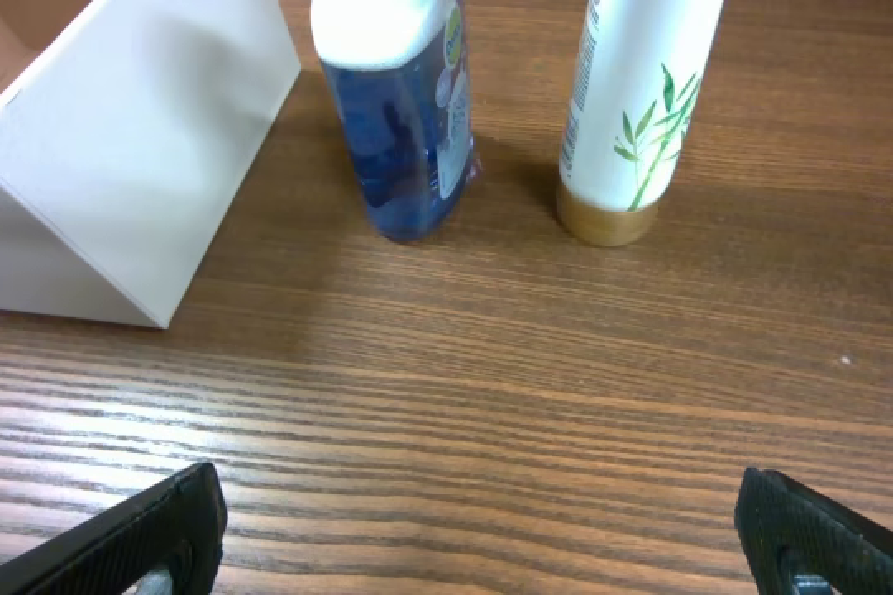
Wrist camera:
Q: Homework: in the wrist camera image, how far above or below the gripper axis is the small Pantene bottle near [649, 35]? No need to be exact.
A: Up by 8 centimetres
Q: fingertips to the blue bottle near [391, 48], full move in tool frame pls
No need to be exact.
A: Left by 3 centimetres, then up by 7 centimetres, then forward by 12 centimetres
Q: how far is the small Pantene bottle near [649, 35] off the gripper centerline, left or right? No need to be exact.
A: Right by 5 centimetres
Q: Tool tip moves 5.2 centimetres along its heading. Still short of the small Pantene bottle near [649, 35] afterwards? (yes/no)
A: Yes
